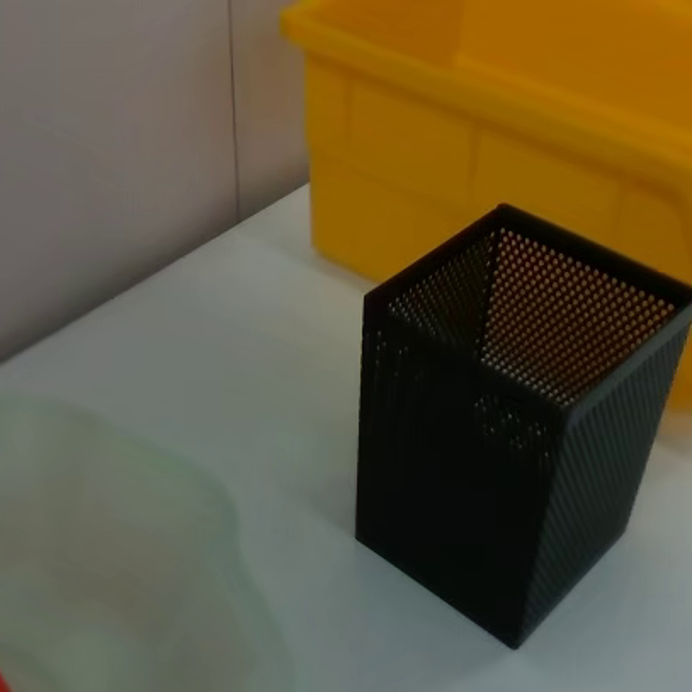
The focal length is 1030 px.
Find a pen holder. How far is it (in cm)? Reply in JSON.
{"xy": [519, 461], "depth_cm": 28.9}
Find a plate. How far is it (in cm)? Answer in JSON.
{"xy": [147, 563], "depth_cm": 33.3}
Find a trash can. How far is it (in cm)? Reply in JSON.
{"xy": [604, 138], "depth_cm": 35.1}
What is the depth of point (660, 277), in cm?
30.9
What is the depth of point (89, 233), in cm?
46.6
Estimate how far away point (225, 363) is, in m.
0.45
